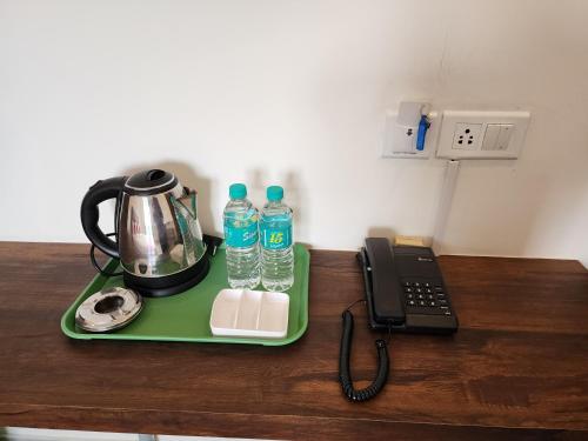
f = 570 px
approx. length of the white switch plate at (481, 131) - 0.15 m
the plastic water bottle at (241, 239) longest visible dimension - 0.18 m
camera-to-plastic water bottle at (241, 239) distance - 0.95 m
